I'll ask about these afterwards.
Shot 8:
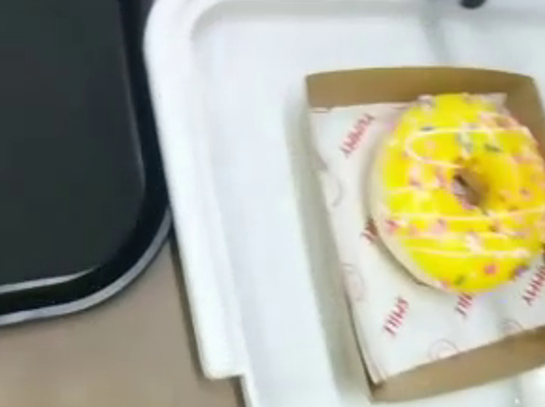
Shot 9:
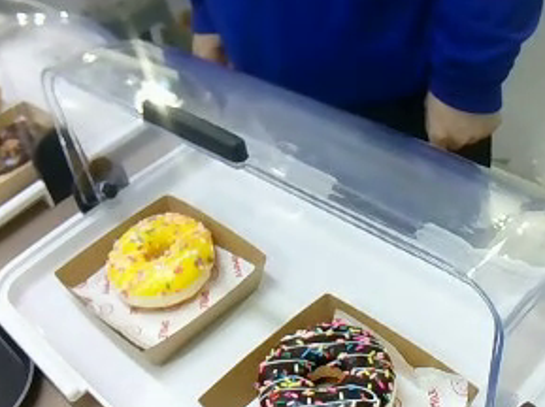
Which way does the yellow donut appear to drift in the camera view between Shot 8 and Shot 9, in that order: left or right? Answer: left
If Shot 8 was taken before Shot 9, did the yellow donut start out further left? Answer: no
